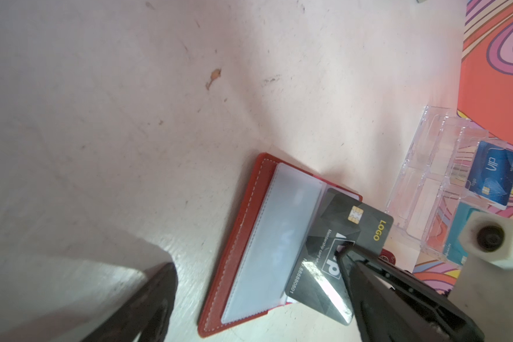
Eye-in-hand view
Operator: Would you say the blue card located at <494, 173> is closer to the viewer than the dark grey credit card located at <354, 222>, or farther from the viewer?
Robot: farther
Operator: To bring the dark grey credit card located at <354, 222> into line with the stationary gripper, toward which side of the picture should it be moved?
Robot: left
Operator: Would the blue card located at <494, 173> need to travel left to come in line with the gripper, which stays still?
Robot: yes
